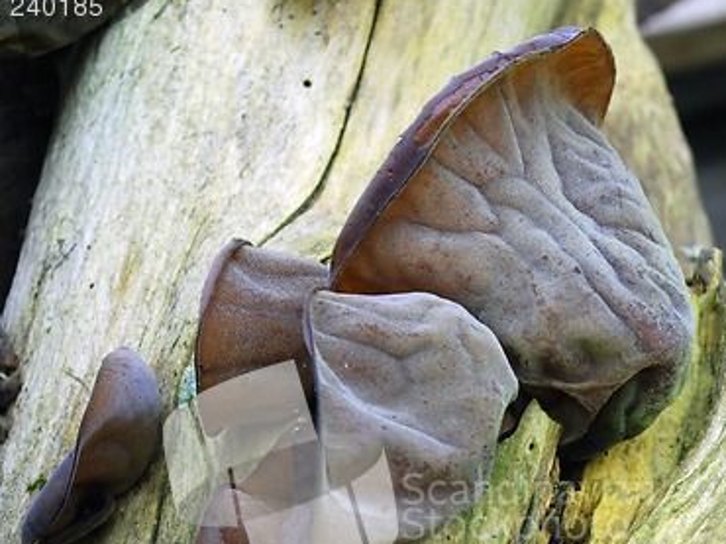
[INFO] the brown fungus cap @ (532, 236) depth value (centimetres): 29.3
[INFO] distance from the cluster of fungus @ (416, 397) to the brown fungus cap @ (532, 236) (centimetres): 3.8
[INFO] camera-nearest of the point at (467, 217) and the point at (38, 77): point at (467, 217)
[INFO] depth reading for the cluster of fungus @ (416, 397) (centimetres): 27.3
